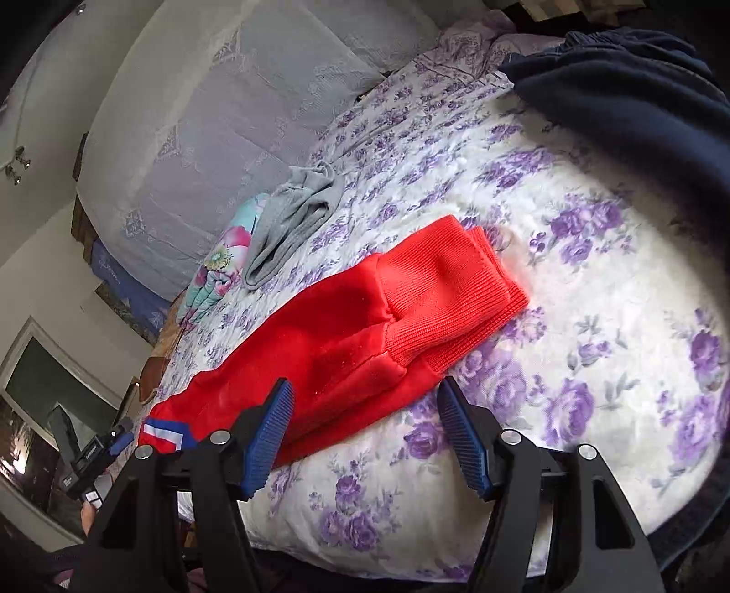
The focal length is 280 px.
The vector from the surface at 299,364 to the surface at 158,277 has a length of 144.3 cm.
From the viewpoint of this photo, the surface at 584,329 is 7.9 cm away.
The surface at 186,314 sits 84.6 cm from the camera.
The surface at 158,277 lies at roughly 115.4 cm from the camera.
The camera is separated from the surface at 220,261 by 69.2 cm.
Looking at the surface at 174,184 and the surface at 299,364, what sits nearer the lens is the surface at 299,364.
The surface at 263,217 sits 46.0 cm from the camera.
The straight-line distance between the surface at 263,217 and the surface at 220,261 is 31.9 cm.
